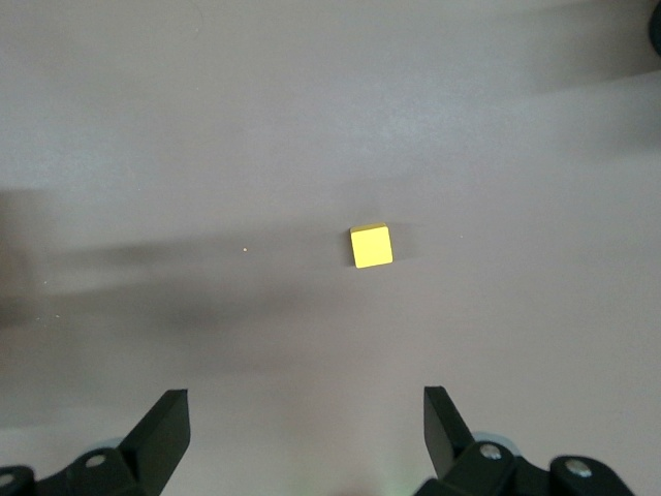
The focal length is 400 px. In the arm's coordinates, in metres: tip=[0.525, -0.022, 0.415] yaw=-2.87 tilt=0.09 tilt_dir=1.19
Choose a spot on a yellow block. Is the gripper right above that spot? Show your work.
Yellow block: at (370, 240)
Where the gripper would land: (338, 237)
Error right in the image ≈ 0.043 m
Error up in the image ≈ 0.002 m
Image right, in the arm's axes = (cos(yaw), sin(yaw)) = (cos(-2.87), sin(-2.87)) = (-0.963, -0.268)
Image up, in the arm's axes = (-sin(yaw), cos(yaw)) = (0.268, -0.963)
Move = error right × image right + error up × image up = 0.043 × (-0.963, -0.268) + 0.002 × (0.268, -0.963) = (-0.041, -0.013) m
Target = tip + move = (0.525, -0.022) + (-0.041, -0.013) = (0.484, -0.035) m
Length of the move = √((-0.041)² + (-0.013)²) = 0.043 m
Lined up (within 0.02 m)? 0.043 ≥ 0.02, so no
